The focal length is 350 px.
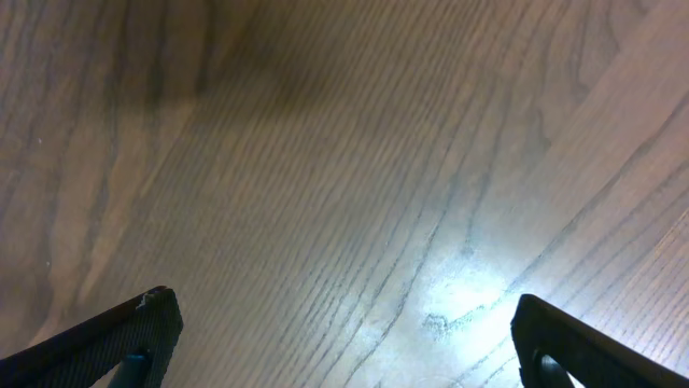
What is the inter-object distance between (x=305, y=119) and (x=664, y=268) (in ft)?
0.790

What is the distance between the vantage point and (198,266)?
0.201 meters

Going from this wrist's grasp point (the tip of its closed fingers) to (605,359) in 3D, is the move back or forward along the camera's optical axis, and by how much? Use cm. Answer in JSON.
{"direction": "back", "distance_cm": 3.2}

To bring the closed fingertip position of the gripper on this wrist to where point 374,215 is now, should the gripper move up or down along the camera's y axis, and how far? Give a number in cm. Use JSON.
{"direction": "up", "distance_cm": 2.2}

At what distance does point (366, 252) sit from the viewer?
0.671 ft

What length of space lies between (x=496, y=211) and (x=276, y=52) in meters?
0.153

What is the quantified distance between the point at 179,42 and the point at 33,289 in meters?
0.162

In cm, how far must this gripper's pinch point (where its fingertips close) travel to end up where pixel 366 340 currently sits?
13.3

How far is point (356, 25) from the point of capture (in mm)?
182

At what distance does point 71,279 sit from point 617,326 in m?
0.335

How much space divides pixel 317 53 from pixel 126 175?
0.122 m

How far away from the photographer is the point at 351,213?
0.200 meters

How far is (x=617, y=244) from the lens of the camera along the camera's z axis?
0.213m

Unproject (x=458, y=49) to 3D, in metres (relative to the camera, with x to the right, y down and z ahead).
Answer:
(0.063, -0.077, 0.187)

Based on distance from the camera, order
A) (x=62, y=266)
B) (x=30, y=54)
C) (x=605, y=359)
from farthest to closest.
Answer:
(x=62, y=266) → (x=30, y=54) → (x=605, y=359)

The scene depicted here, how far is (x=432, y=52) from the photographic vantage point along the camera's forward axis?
187 millimetres

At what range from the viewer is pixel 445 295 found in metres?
0.212

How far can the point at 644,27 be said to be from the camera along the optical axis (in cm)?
19.1

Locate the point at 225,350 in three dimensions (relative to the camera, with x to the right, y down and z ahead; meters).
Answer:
(-0.070, 0.096, 0.211)

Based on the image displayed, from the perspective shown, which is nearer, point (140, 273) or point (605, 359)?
point (605, 359)

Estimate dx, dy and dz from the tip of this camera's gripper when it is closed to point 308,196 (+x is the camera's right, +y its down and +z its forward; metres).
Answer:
(-0.018, -0.033, 0.102)

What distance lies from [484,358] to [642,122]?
169 mm

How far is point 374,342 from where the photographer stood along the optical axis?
0.215 meters

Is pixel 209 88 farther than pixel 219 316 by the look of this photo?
No

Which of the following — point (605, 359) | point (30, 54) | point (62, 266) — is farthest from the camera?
point (62, 266)

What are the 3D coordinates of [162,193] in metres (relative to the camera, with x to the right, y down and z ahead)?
(-0.099, 0.000, 0.192)
